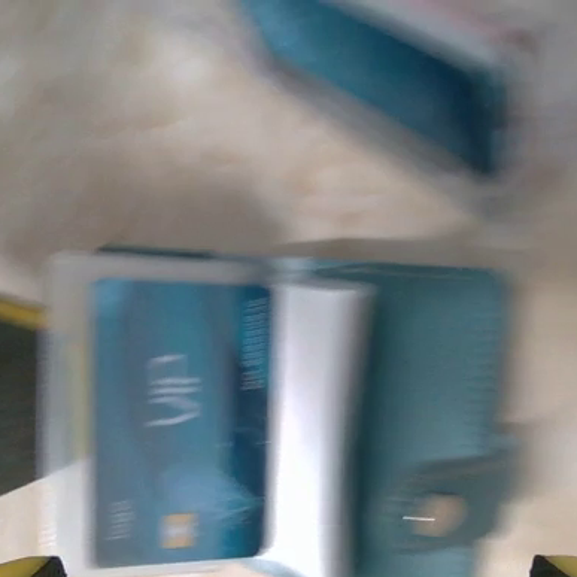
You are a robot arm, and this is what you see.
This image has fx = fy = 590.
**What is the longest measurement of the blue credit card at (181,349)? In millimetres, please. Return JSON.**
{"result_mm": 84}

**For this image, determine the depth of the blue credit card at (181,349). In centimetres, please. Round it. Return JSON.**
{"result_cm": 17}

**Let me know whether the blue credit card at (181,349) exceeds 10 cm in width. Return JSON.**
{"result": false}

